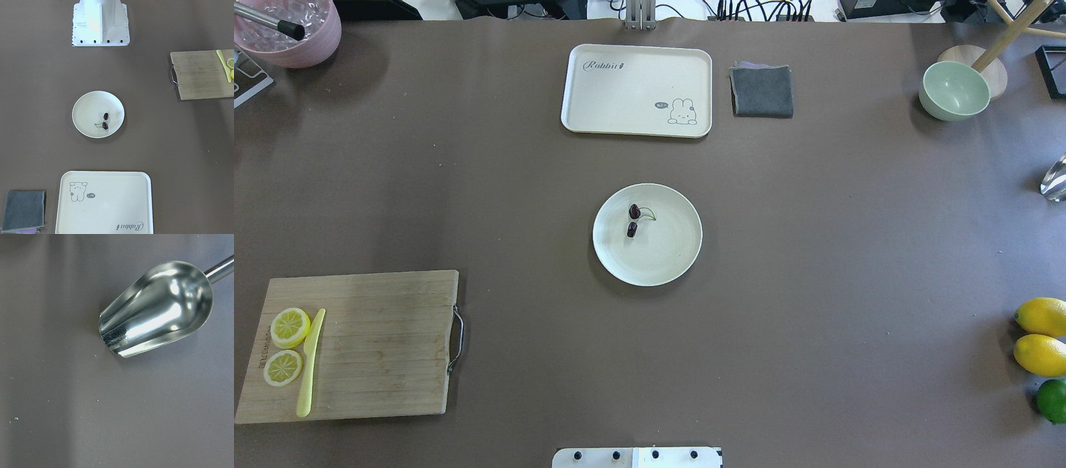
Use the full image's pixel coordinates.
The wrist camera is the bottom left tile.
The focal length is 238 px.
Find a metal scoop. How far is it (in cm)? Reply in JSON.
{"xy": [155, 309], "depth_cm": 31.6}
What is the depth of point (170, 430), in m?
0.330
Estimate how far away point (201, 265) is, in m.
0.339
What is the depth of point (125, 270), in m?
0.343
